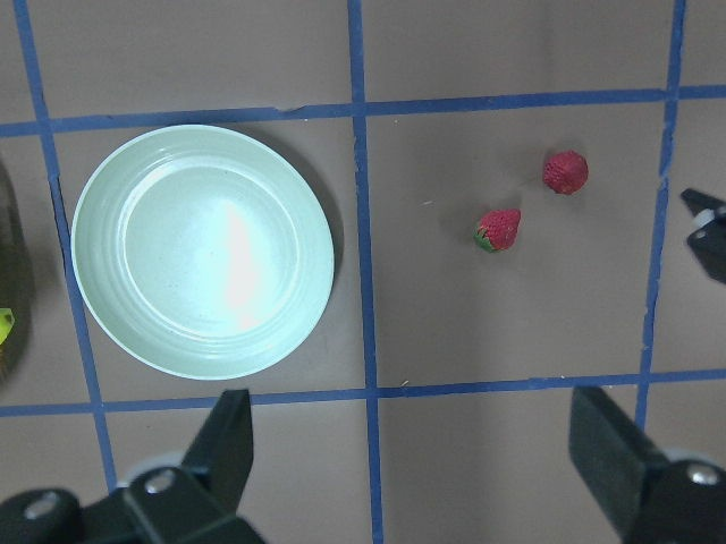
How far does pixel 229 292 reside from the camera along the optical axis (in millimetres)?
435

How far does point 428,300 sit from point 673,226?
0.209 meters

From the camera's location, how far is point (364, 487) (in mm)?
495

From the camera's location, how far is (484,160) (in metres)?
0.416

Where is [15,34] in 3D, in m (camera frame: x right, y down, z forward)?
(-0.261, -0.173, 0.386)

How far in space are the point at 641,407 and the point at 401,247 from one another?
266mm

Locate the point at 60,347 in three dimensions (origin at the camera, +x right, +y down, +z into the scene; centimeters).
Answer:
(-26.5, 6.6, 45.1)

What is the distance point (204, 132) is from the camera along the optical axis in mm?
388

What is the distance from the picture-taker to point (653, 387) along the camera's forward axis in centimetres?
47.3

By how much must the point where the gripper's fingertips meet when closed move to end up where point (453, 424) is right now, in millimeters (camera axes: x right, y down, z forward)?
(62, 101, 320)

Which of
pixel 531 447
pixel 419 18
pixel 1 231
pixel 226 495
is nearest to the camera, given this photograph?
pixel 226 495

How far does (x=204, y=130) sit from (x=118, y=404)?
254mm

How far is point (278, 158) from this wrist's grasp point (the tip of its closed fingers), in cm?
27.4

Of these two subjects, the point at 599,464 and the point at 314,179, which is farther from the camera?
the point at 314,179

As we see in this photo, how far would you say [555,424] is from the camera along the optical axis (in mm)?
481

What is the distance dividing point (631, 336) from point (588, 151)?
0.545 ft

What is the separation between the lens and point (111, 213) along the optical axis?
0.408m

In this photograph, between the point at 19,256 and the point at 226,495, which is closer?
the point at 226,495

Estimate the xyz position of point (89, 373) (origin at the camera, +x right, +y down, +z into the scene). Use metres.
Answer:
(-0.245, 0.089, 0.458)

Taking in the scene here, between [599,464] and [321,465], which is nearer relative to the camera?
[599,464]

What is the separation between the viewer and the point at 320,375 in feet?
1.519

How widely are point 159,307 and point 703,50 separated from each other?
46.9 centimetres

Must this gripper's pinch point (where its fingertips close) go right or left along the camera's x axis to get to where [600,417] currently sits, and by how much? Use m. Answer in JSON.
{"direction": "right", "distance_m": 0.043}

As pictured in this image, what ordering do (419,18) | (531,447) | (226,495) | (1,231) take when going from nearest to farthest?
(226,495), (419,18), (1,231), (531,447)

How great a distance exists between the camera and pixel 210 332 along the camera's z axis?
0.441 meters

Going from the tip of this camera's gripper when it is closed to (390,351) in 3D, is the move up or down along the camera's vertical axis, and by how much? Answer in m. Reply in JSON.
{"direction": "down", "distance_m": 0.032}

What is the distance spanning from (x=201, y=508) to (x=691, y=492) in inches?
3.37
